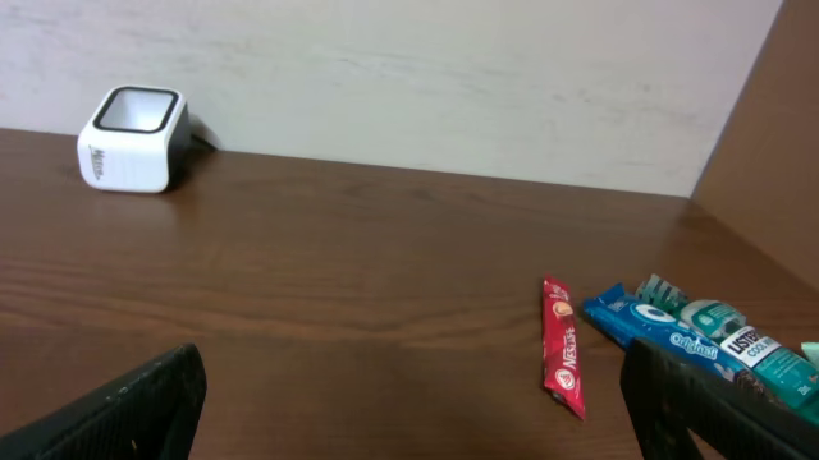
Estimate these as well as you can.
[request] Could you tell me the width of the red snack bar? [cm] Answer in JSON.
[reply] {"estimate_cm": 2.5}
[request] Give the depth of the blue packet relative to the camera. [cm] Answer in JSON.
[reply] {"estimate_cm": 35.2}
